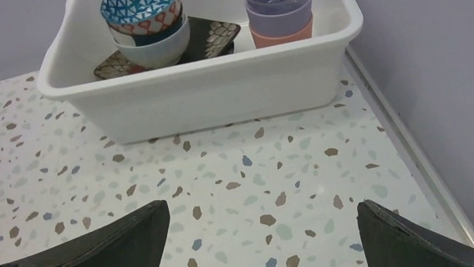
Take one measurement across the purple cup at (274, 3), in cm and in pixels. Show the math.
Actual span ≈ 8.4 cm
Opposite edges: (245, 7), (311, 0)
Span in pixels = √((311 - 245)² + (7 - 0)²) = 66 px
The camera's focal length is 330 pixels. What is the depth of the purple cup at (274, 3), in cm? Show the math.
Distance from the camera = focal length · actual span / span in pixels = 330 · 8.4 / 66 = 42.0 cm
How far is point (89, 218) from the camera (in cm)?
46.8
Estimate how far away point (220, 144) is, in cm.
50.9
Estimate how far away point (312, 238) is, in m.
0.409
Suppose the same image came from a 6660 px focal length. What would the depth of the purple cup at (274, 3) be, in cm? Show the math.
Distance from the camera = focal length · actual span / span in pixels = 6660 · 8.4 / 66 = 847.6 cm
